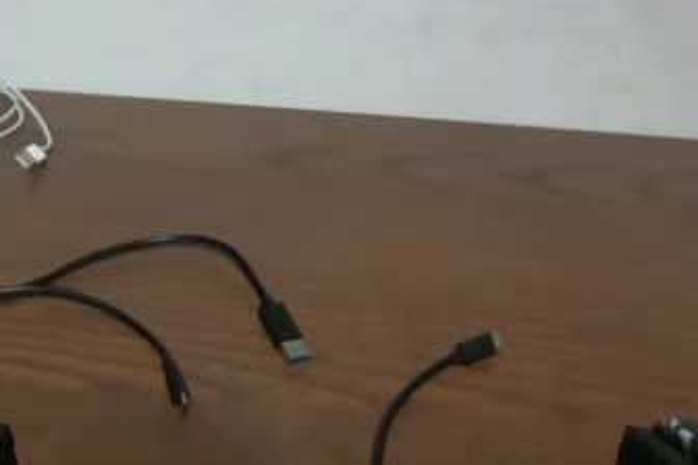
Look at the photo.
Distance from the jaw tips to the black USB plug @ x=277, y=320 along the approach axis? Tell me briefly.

About 8.9 in along the axis.

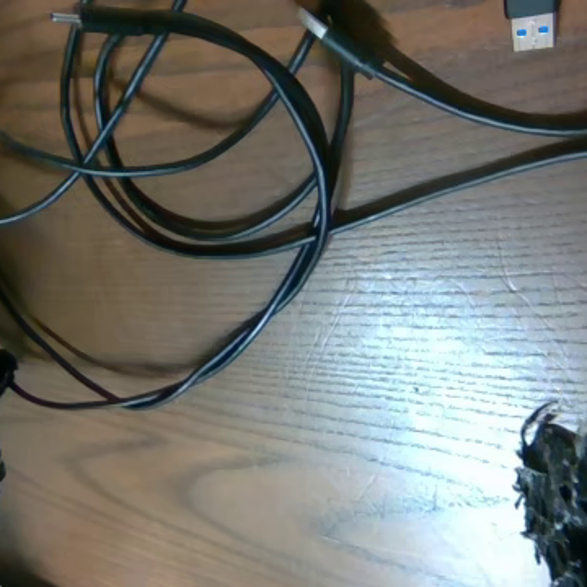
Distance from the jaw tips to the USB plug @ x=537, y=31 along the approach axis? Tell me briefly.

About 4.5 in along the axis.

